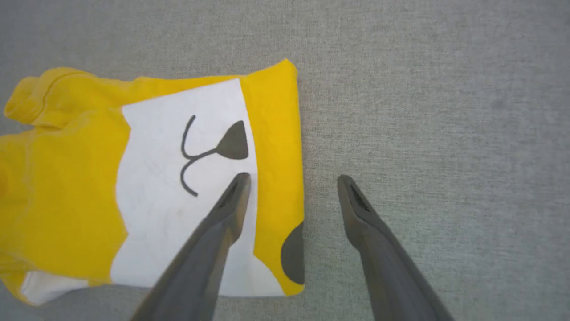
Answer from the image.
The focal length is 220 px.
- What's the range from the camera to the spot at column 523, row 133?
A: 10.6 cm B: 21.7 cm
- A
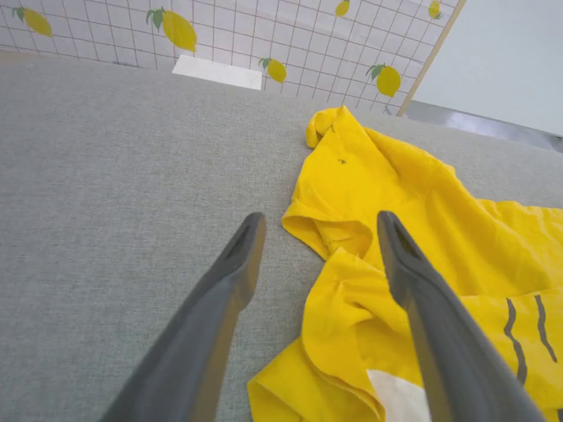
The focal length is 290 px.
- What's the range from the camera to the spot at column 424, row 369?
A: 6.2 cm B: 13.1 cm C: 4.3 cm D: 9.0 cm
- A
